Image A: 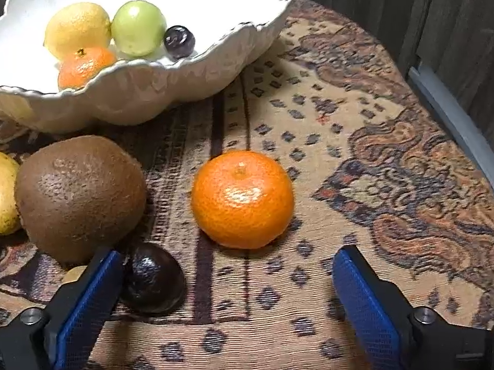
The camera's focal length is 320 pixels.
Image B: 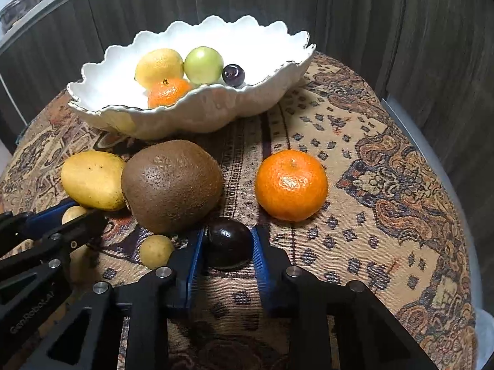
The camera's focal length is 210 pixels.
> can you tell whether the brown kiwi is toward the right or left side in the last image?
left
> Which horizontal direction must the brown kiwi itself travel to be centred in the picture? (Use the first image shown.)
right
